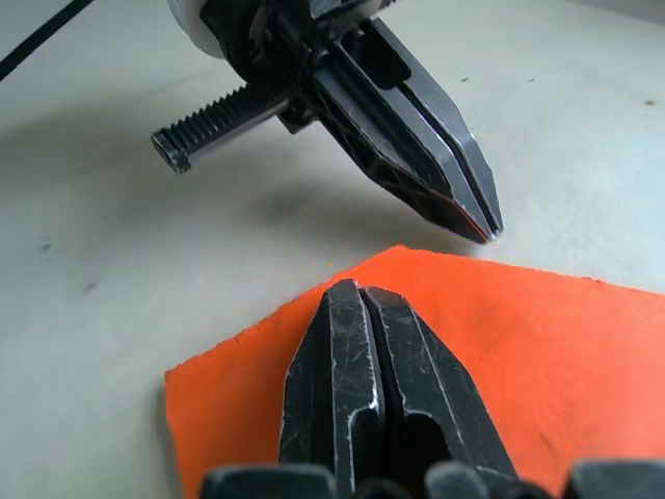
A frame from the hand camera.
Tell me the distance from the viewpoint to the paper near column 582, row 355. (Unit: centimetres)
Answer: 9.8 centimetres.
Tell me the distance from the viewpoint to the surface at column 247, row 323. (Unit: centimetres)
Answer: 11.9 centimetres.
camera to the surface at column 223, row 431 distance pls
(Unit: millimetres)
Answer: 94 millimetres.
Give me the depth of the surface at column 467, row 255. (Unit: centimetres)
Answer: 13.1 centimetres.
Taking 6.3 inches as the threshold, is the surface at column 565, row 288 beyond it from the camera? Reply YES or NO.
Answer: NO.
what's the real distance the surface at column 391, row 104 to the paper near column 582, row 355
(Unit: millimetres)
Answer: 82 millimetres.
